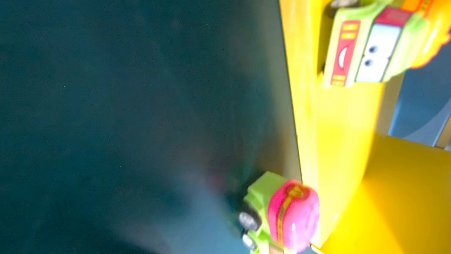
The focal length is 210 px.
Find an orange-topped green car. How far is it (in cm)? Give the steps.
Pixel: (392, 24)
Endpoints: (332, 29), (449, 33)
Apparent span = √((449 − 332)² + (33 − 29)²) = 117 px
Real span ≈ 4.1 cm
Depth = focal length × real span ÷ apparent span = 210 × 4.1 ÷ 117 = 7.4 cm
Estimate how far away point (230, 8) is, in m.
0.07
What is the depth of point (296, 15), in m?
0.08
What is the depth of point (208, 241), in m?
0.10
